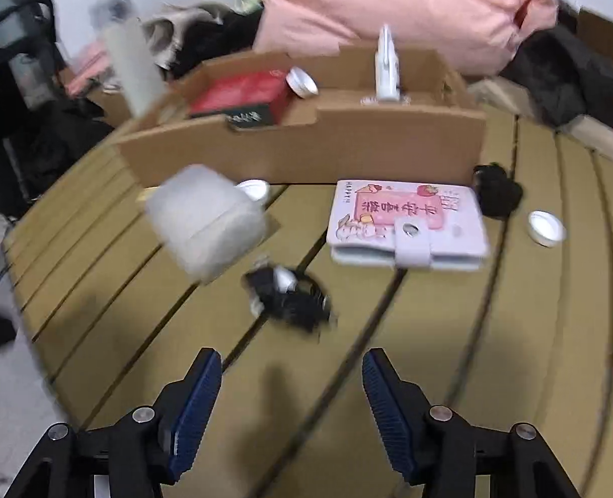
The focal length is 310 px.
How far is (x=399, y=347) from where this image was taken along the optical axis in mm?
154

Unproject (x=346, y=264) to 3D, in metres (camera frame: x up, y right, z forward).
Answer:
(-0.009, 0.025, 0.192)

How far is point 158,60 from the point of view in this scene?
0.550m

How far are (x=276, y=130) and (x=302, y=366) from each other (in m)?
0.157

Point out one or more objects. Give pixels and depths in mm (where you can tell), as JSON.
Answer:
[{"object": "black clip", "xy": [496, 192], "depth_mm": 190}, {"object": "translucent plastic jar", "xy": [207, 225], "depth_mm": 179}, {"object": "cardboard tray", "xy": [308, 144], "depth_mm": 214}, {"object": "red box", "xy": [242, 99], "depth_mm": 303}, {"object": "white spray bottle", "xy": [386, 69], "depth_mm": 297}, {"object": "coiled black cable", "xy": [290, 300]}]

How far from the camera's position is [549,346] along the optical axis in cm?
13.5

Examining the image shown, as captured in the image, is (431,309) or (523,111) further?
(523,111)

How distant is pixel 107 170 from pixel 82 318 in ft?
0.777

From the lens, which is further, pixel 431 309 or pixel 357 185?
pixel 357 185

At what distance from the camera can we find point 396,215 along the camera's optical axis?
192 millimetres

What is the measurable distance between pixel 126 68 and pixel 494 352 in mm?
491

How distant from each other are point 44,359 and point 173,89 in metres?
0.316

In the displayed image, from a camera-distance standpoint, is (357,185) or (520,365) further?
(357,185)

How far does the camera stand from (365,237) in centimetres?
18.2

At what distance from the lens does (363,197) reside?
20.8 cm

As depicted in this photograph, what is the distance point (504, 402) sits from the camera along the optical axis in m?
0.123

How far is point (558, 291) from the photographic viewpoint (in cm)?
15.6

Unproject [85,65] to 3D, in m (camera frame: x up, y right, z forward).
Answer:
(0.817, -0.921, 0.894)
